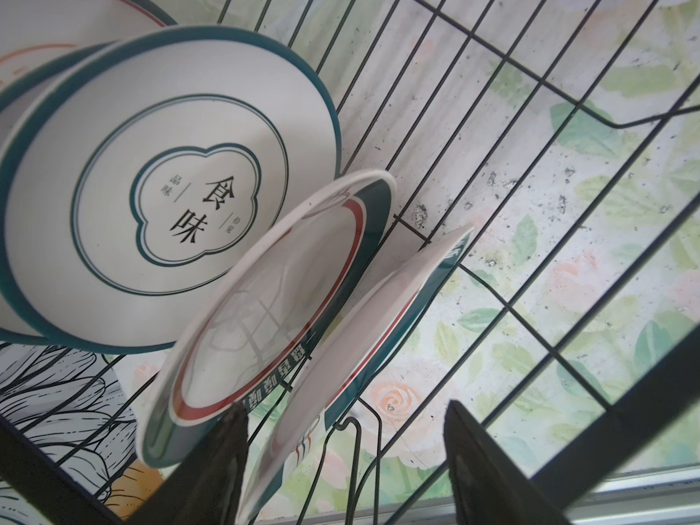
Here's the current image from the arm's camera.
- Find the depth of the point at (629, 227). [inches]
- The camera is 8.3 in from the point at (629, 227).
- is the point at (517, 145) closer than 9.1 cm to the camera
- no
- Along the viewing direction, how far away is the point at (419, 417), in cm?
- Around 27.3 cm.
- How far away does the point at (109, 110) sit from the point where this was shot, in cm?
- It's about 10.1 cm away.
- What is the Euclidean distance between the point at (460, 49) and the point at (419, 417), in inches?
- Roughly 11.1 in in a straight line.
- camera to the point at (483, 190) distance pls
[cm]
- Roughly 22.3 cm from the viewpoint.
